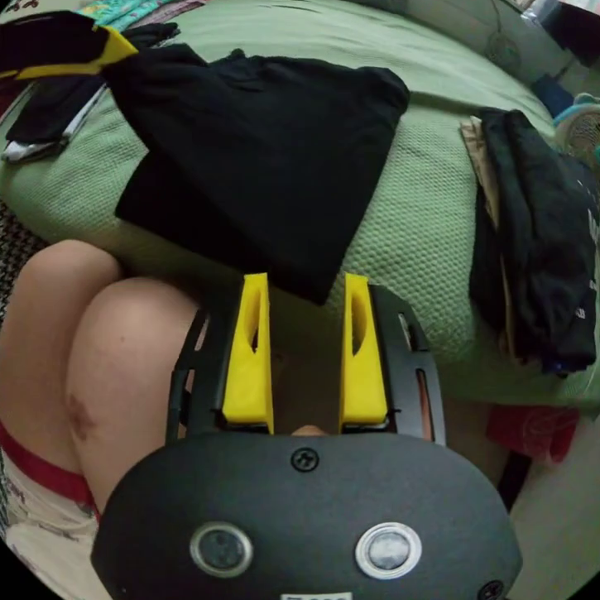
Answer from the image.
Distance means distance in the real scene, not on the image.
[request] Pixel (x=487, y=320) to pixel (x=434, y=165), how far? Round it. Tell me briefly.
[reply] 20 cm
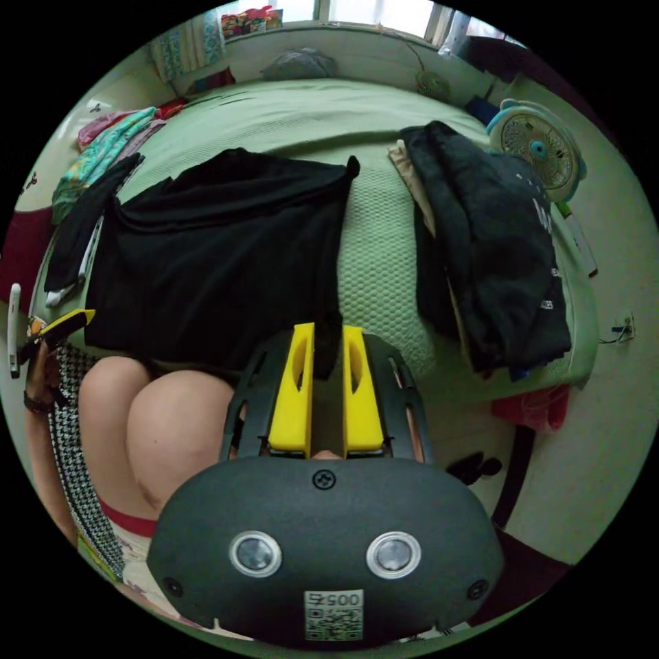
[request] Pixel (x=283, y=270) to pixel (x=399, y=267), how far? Round it. Tell me briefly.
[reply] 12 cm
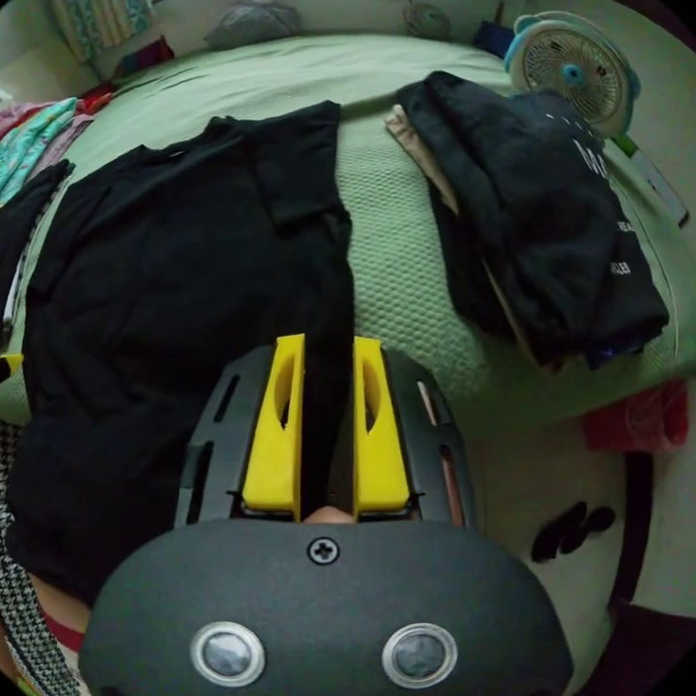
[request] Pixel (x=477, y=433) to pixel (x=393, y=340), how far? Round it. Tell me briefly.
[reply] 12 cm
